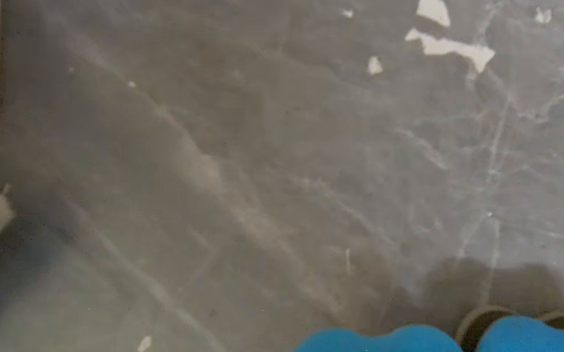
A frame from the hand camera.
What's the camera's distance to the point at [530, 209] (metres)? The point at [530, 209] lies at roughly 0.106 metres from the camera.
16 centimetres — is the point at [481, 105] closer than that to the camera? yes
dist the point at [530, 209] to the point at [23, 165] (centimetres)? The point at [23, 165] lies at a distance from the point at [530, 209] of about 13.2 centimetres.
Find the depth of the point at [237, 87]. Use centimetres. From where the picture was taken, the point at [237, 87] is about 12.2 centimetres away.
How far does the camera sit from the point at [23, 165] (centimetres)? From the viewpoint of this photo, the point at [23, 165] is 12.8 centimetres away.
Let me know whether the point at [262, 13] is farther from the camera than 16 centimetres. no
